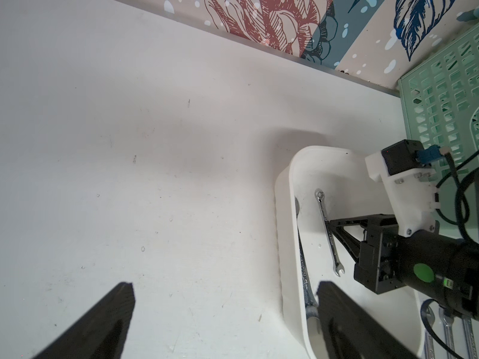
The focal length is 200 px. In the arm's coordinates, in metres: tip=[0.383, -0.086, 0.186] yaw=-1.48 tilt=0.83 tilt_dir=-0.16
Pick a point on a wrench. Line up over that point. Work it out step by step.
Wrench: pixel (338, 268)
Where the gripper would land: (190, 263)
Offset right in the picture: about 0.222 m
Offset up in the picture: about -0.010 m
Picture right, in the arm's axes = (cos(yaw), sin(yaw)) = (cos(-1.48), sin(-1.48)) = (0.091, -0.996)
Picture up, in the arm's axes = (-sin(yaw), cos(yaw)) = (0.996, 0.091)
Move = offset right * picture right + offset up * picture up = 0.222 * (0.091, -0.996) + (-0.010) * (0.996, 0.091) = (0.010, -0.222) m
Goal = tip + move = (0.383, -0.086) + (0.010, -0.222) = (0.393, -0.308) m
Length of the move = sqrt(0.010^2 + (-0.222)^2) = 0.222 m
Lined up already (within 0.02 m)? 0.222 >= 0.02, so no
